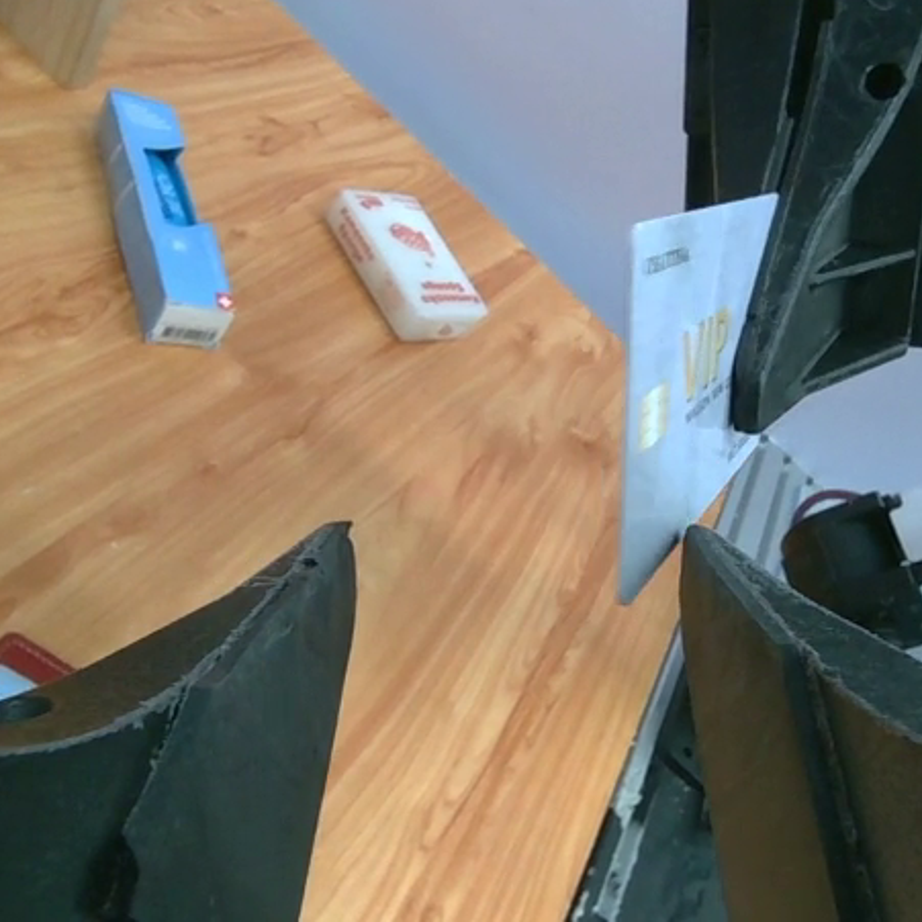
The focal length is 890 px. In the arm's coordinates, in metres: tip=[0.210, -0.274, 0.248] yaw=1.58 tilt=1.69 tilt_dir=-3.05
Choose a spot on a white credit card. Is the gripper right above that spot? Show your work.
White credit card: pixel (702, 246)
Spot straight below the gripper: (514, 543)
Error right in the picture ≈ 0.000 m
Error up in the picture ≈ 0.025 m
Picture right, in the arm's axes = (cos(yaw), sin(yaw)) = (cos(1.58), sin(1.58)) = (-0.009, 1.000)
Picture up, in the arm's axes = (-sin(yaw), cos(yaw)) = (-1.000, -0.009)
Move = error right × picture right + error up × picture up = 0.000 × (-0.009, 1.000) + 0.025 × (-1.000, -0.009) = (-0.025, 0.000) m
New position = tip + move = (0.210, -0.274) + (-0.025, 0.000) = (0.185, -0.274) m
Length of the move = √((-0.025)² + 0.000²) = 0.025 m
Lined up (within 0.02 m)? 0.025 ≥ 0.02, so no
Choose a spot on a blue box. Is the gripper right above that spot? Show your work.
Blue box: pixel (172, 256)
Spot straight below the gripper: (514, 543)
Error right in the picture ≈ -0.076 m
Error up in the picture ≈ 0.292 m
Picture right, in the arm's axes = (cos(yaw), sin(yaw)) = (cos(1.58), sin(1.58)) = (-0.009, 1.000)
Picture up, in the arm's axes = (-sin(yaw), cos(yaw)) = (-1.000, -0.009)
Move = error right × picture right + error up × picture up = -0.076 × (-0.009, 1.000) + 0.292 × (-1.000, -0.009) = (-0.291, -0.079) m
New position = tip + move = (0.210, -0.274) + (-0.291, -0.079) = (-0.081, -0.353) m
Length of the move = √((-0.291)² + (-0.079)²) = 0.302 m
Lined up (within 0.02 m)? 0.302 ≥ 0.02, so no
